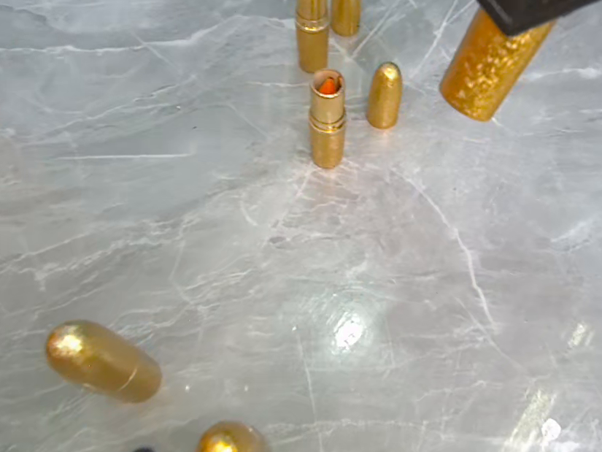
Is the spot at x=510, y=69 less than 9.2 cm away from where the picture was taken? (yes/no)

No.

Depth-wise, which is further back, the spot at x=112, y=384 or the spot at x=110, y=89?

The spot at x=110, y=89.

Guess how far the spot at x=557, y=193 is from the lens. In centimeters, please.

26.2 cm.

